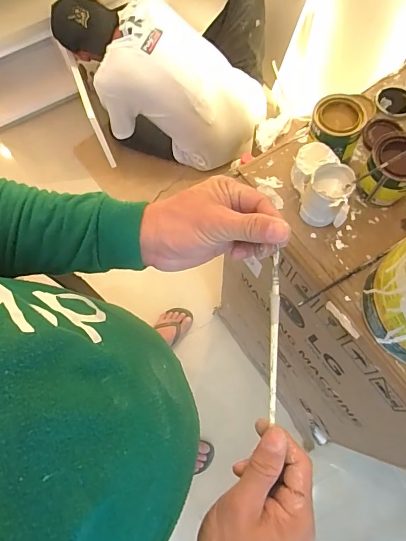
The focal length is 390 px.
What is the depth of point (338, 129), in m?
0.519
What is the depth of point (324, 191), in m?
0.494
